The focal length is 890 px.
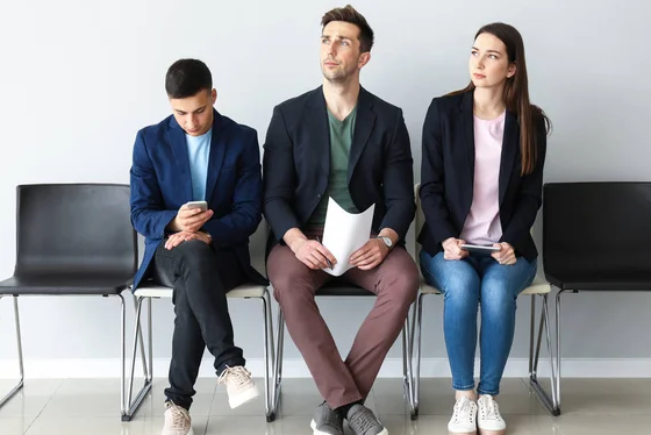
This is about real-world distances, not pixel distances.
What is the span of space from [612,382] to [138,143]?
229cm

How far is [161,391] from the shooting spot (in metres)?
3.79

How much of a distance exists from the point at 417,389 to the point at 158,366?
1.21 m

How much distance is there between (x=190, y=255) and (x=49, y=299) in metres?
1.10

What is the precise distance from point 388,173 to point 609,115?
1116mm

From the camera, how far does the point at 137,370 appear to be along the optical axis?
4.00 meters

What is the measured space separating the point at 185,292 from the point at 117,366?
0.99 metres

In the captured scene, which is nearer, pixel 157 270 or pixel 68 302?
pixel 157 270

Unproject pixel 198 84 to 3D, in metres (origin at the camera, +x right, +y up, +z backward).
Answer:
(-0.46, 0.48, -3.24)

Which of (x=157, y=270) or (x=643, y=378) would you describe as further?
(x=643, y=378)

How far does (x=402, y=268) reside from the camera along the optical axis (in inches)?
130

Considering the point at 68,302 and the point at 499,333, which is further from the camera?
the point at 68,302

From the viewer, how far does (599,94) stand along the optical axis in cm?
394

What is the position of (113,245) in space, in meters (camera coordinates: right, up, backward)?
(-0.89, -0.12, -3.76)

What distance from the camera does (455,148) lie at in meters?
3.52

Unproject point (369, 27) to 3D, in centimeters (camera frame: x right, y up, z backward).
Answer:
(17, 74, -349)

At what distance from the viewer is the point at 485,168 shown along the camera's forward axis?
352 centimetres

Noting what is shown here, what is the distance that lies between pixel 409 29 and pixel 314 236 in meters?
1.03

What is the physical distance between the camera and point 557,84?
392cm

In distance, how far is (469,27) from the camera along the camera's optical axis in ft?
12.7

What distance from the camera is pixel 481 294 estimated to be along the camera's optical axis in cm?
335
